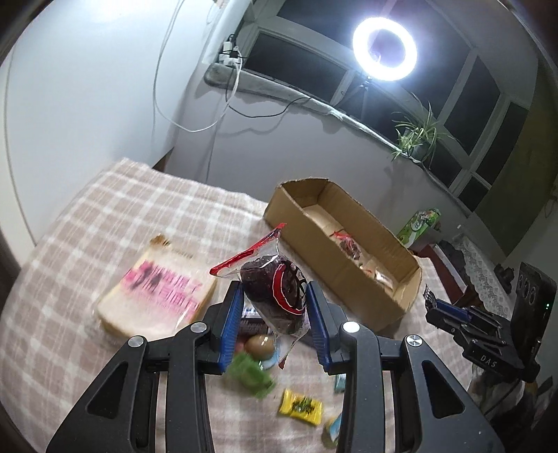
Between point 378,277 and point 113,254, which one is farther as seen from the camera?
point 378,277

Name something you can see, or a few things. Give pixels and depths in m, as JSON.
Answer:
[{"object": "box", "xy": [289, 212], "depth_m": 0.298}, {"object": "brown egg-shaped sweet", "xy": [259, 345], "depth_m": 0.175}, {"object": "yellow candy", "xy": [300, 407], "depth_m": 0.144}, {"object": "wrapped sandwich", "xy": [157, 299], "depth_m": 0.150}]

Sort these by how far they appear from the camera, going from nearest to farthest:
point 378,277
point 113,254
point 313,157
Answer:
point 113,254, point 378,277, point 313,157

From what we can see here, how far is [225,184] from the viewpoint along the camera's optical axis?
789mm

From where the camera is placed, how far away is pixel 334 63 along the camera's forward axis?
3.522 feet

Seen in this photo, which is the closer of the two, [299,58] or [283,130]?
[283,130]

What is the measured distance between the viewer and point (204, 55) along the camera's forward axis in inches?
18.78

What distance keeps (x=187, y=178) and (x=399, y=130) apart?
890 mm

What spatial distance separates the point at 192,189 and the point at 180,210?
5.6 cm

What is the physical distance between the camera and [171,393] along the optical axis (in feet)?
0.129

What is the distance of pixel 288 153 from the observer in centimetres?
72.3

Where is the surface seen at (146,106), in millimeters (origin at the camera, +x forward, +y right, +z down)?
(348, -279, -274)

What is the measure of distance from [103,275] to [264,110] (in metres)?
0.650

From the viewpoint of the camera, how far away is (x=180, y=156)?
70.5 centimetres

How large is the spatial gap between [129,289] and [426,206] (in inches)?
46.27

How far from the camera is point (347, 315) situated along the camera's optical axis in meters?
0.264

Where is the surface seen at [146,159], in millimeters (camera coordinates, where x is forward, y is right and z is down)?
(475, -340, -193)

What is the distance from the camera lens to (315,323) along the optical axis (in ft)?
0.273
